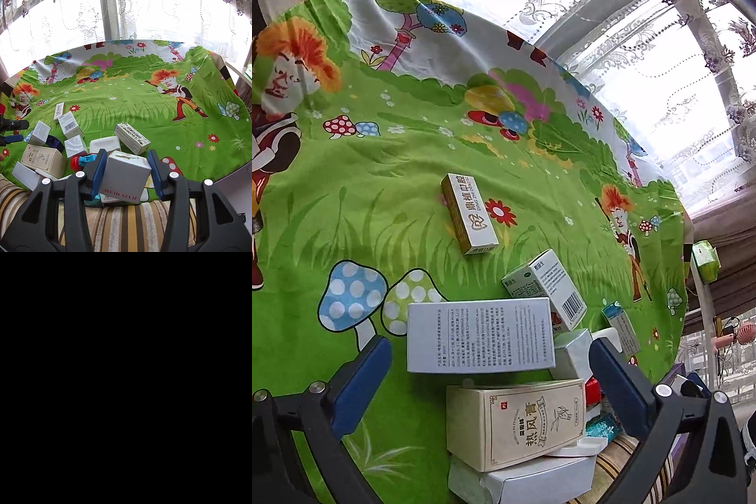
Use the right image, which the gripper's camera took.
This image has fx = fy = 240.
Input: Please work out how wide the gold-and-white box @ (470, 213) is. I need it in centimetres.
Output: about 3.3 cm
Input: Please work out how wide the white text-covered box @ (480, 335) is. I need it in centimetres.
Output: about 4.1 cm
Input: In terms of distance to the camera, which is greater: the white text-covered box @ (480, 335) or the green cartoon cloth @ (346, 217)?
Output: the green cartoon cloth
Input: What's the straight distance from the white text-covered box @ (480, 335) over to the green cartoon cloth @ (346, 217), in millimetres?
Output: about 130 mm
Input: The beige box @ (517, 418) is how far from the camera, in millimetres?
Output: about 118 mm
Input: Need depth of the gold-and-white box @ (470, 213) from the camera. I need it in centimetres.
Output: about 20.5 cm
